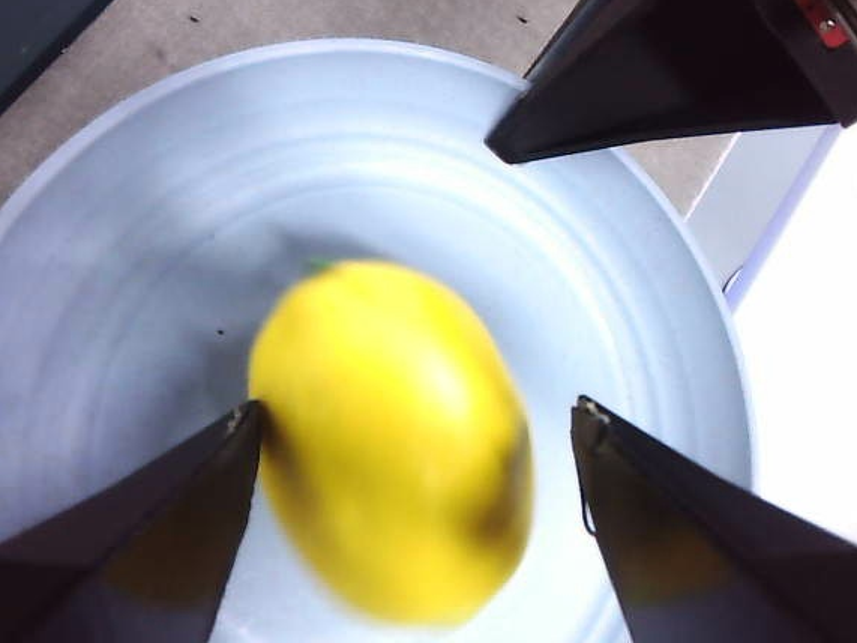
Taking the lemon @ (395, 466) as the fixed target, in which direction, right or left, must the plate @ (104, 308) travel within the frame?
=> right
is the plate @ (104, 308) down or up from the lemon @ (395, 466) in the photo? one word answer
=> up
